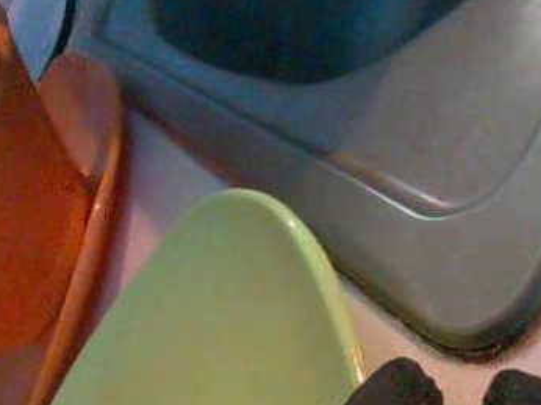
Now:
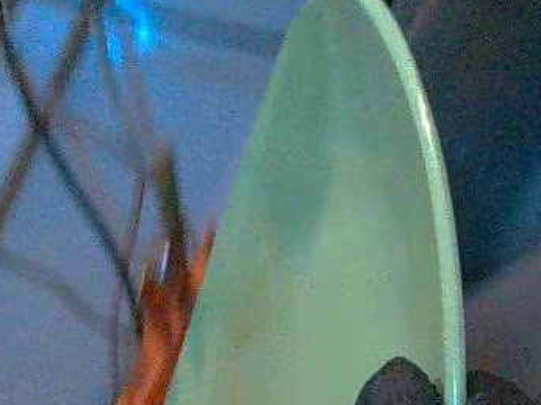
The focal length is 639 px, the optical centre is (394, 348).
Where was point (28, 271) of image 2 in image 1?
out of view
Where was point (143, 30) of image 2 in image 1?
out of view
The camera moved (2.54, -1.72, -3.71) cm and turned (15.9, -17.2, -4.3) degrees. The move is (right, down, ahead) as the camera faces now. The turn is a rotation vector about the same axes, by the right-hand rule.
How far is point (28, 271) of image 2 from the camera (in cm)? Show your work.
In image 1: out of view, so can't triangulate
Estimated depth ≈ 51.3 cm
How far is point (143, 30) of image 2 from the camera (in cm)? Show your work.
In image 1: out of view, so can't triangulate
Estimated depth ≈ 47.8 cm
